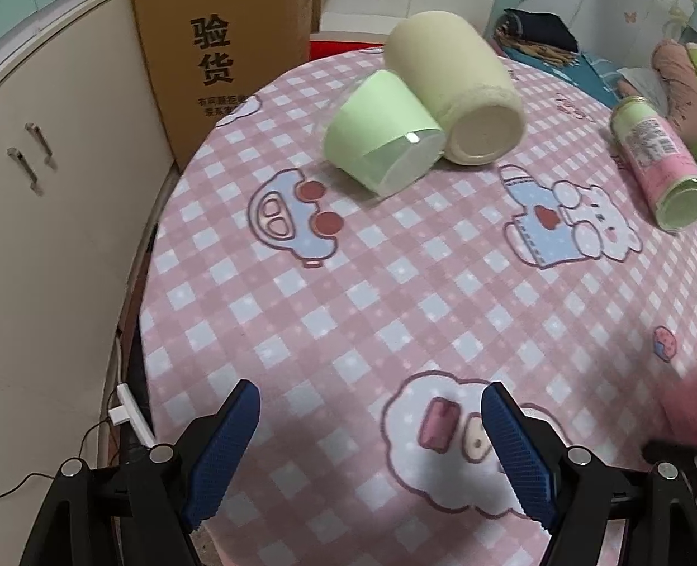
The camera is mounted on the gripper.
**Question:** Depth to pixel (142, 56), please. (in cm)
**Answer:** Approx. 68.9cm

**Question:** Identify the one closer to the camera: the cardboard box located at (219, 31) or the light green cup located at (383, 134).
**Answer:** The light green cup

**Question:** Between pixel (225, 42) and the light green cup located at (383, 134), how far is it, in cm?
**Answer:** Approx. 86.4cm

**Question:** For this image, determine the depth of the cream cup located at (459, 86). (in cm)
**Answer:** Approx. 16.0cm

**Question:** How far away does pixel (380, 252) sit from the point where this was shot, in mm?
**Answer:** Approx. 173mm

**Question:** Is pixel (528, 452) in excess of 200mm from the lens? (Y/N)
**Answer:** N

